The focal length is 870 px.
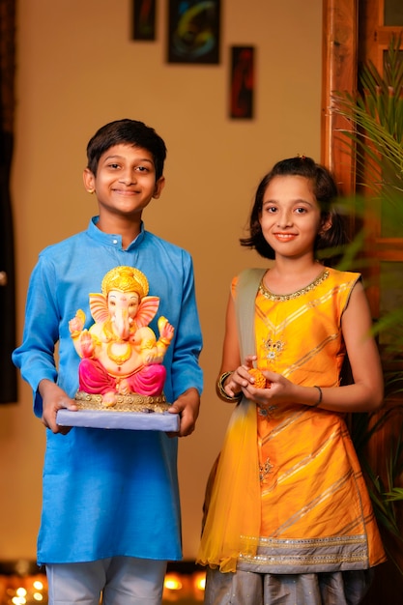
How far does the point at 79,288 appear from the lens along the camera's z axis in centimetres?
218

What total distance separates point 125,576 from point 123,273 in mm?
760

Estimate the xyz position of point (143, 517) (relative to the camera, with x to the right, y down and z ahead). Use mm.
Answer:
(-142, 527, 2135)

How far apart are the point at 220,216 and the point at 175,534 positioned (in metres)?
2.19

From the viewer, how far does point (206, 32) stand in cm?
409

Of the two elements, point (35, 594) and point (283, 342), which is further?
point (35, 594)

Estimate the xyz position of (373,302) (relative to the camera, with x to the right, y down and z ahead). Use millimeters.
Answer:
(571, 2, 2891)

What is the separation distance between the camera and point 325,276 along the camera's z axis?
2406 mm

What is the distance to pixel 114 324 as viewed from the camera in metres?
2.06

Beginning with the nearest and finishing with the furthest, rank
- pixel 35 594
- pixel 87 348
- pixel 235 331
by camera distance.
pixel 87 348, pixel 235 331, pixel 35 594

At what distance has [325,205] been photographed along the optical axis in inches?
95.3

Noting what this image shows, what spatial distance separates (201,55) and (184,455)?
1888 millimetres

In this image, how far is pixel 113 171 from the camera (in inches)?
86.4

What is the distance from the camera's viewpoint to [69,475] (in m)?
2.11

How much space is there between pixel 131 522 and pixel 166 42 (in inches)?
104

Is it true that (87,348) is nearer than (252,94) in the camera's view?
Yes

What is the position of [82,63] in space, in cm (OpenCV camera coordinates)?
(-56, -112, 409)

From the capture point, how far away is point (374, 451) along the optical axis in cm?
288

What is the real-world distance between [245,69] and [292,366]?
2.17m

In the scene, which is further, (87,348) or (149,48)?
(149,48)

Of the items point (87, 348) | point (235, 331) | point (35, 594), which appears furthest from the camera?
point (35, 594)

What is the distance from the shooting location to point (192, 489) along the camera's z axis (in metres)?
4.12

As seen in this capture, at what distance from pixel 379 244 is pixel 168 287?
94cm
